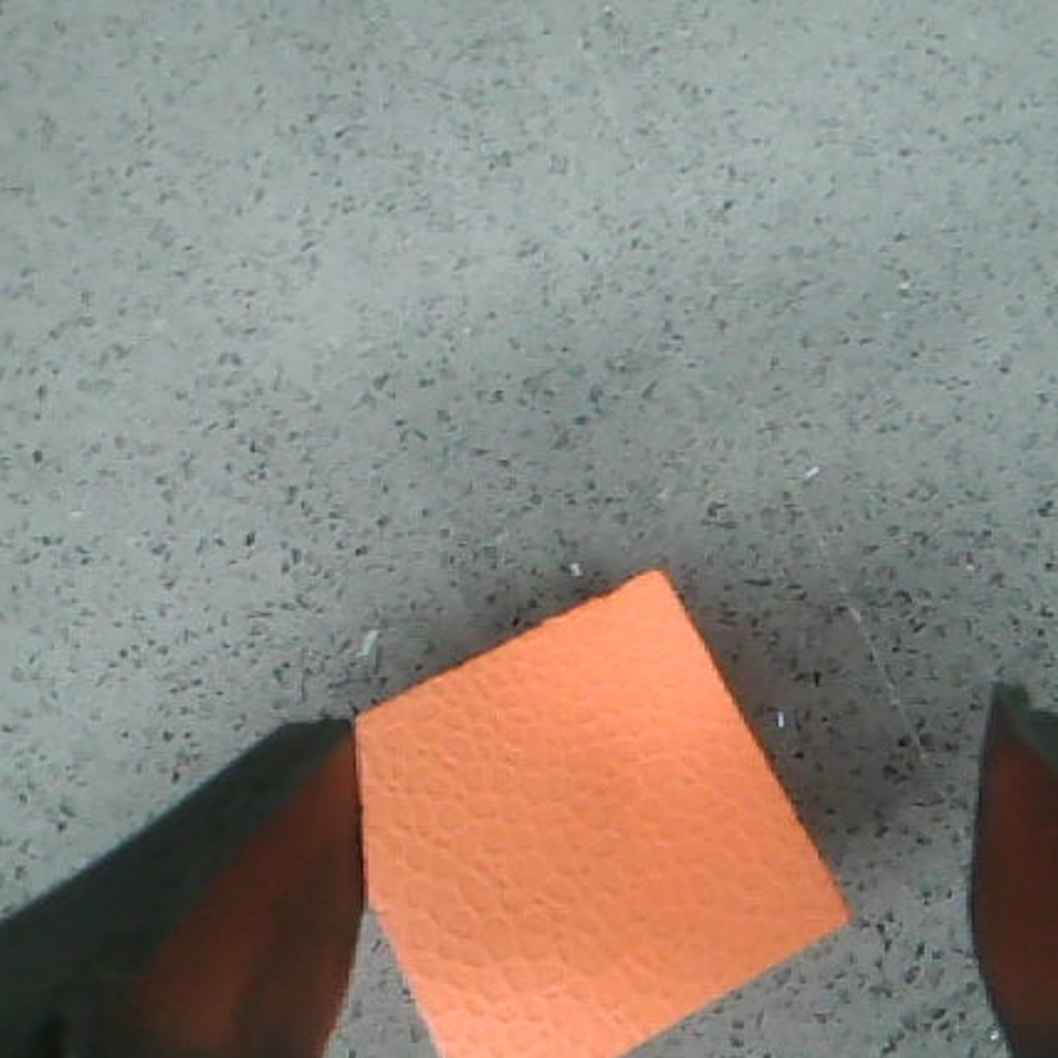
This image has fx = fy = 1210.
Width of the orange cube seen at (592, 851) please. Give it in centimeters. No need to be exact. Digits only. 6
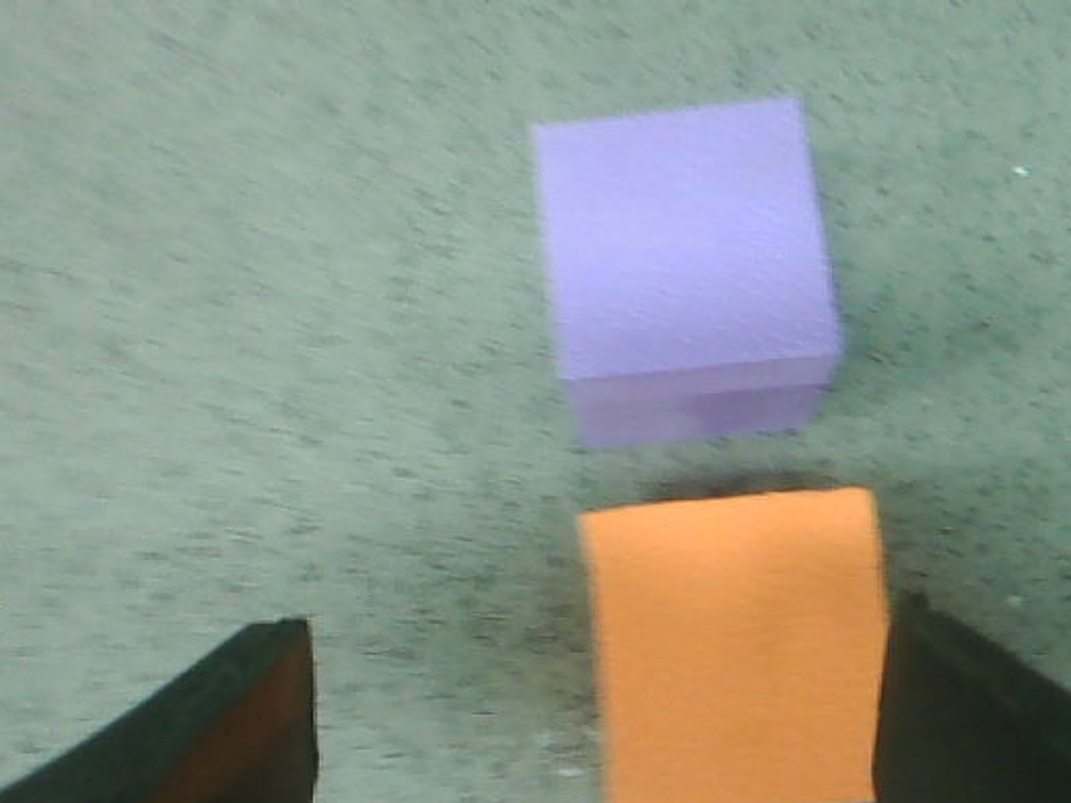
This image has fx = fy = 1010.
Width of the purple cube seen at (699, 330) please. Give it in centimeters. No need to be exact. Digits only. 6
